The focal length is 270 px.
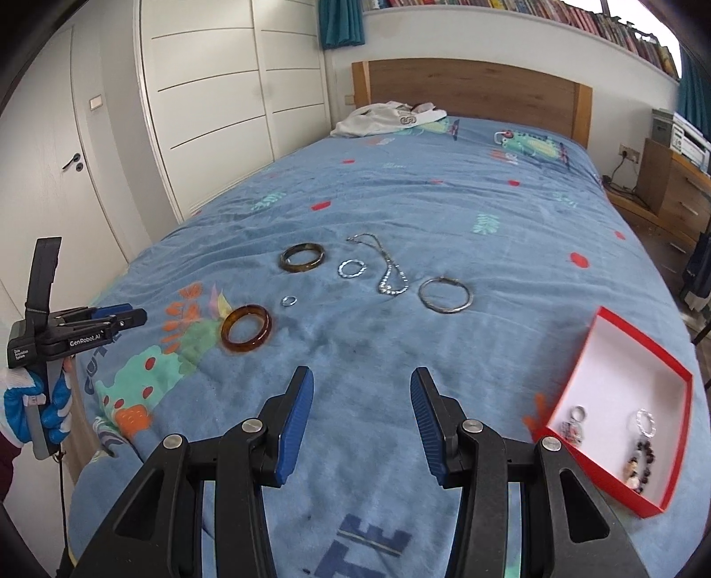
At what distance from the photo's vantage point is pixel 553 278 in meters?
0.354

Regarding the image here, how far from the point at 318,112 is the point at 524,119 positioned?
1406 mm

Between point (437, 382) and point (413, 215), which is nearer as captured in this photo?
point (437, 382)

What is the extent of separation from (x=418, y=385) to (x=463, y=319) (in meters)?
0.231

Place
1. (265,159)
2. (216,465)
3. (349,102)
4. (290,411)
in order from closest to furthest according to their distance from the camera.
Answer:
(216,465), (290,411), (265,159), (349,102)

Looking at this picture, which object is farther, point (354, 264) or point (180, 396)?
point (354, 264)

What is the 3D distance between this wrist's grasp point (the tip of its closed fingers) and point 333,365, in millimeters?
171

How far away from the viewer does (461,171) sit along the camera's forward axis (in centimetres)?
72.0

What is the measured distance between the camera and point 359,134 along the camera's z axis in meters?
1.204

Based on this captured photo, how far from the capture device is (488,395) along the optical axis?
241 millimetres

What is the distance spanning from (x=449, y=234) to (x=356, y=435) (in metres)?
0.365

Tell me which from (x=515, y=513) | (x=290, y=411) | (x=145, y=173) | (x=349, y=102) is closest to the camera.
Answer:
(x=290, y=411)

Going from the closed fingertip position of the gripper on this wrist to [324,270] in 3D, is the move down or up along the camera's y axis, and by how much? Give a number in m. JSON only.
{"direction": "up", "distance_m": 0.086}

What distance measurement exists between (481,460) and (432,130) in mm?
1421

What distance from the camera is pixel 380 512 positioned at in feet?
0.593

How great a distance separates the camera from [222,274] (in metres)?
0.433

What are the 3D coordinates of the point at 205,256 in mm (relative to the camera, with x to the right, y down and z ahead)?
(-314, -94, 481)

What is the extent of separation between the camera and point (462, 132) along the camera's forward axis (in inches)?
42.35

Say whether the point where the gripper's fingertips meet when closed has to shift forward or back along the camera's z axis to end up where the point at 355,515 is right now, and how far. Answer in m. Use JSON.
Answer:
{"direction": "forward", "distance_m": 0.052}

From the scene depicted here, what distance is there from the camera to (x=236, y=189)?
0.828 m

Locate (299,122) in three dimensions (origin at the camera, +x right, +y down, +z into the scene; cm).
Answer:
(-41.6, -120.2, 149.8)

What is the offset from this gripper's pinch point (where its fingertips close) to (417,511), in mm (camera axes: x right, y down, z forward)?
(46, 137, 48)

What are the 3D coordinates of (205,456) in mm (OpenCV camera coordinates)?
(-46, 45, 62)

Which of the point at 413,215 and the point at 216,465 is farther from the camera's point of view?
the point at 413,215

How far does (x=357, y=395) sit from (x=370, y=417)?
2.9 cm

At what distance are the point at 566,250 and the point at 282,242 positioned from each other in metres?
0.541

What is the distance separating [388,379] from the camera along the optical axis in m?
0.272
